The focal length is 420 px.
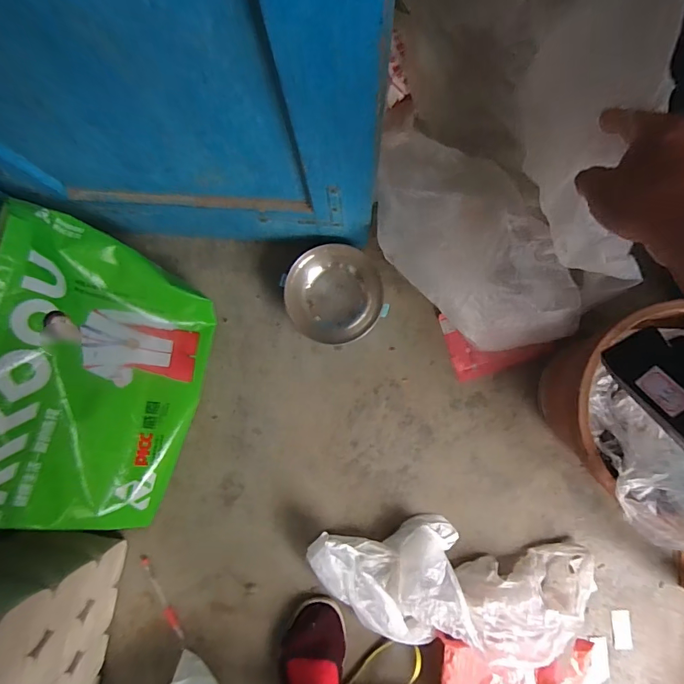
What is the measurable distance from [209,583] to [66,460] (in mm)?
347

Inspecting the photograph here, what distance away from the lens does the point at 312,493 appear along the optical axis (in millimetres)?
650

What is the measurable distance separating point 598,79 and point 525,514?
0.58 metres

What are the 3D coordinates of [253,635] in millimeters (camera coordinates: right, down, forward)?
(-135, 446, 632)

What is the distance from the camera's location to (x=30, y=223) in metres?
0.47

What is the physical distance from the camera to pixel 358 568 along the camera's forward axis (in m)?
0.61

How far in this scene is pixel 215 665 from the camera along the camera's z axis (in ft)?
2.06

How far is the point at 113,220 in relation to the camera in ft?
1.97

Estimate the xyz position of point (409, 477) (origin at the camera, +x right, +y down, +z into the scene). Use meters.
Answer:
(0.107, 0.215, 0.664)

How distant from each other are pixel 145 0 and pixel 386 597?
691mm

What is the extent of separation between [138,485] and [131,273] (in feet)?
0.93

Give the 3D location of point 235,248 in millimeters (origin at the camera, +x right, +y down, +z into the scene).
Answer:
(-171, -150, 668)

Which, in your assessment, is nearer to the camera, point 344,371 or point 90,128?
point 90,128

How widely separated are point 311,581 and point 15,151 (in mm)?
680

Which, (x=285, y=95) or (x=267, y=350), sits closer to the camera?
(x=285, y=95)

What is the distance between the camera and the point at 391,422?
66.6cm

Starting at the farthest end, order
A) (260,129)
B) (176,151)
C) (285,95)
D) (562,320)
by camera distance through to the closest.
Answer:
(562,320), (176,151), (260,129), (285,95)

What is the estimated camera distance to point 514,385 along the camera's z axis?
66.2cm

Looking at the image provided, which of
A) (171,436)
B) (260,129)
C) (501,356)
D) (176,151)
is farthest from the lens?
(501,356)

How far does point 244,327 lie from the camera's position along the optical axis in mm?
670

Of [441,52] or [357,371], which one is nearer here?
[441,52]

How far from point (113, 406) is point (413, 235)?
1.463 ft

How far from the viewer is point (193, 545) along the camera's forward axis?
2.158 feet
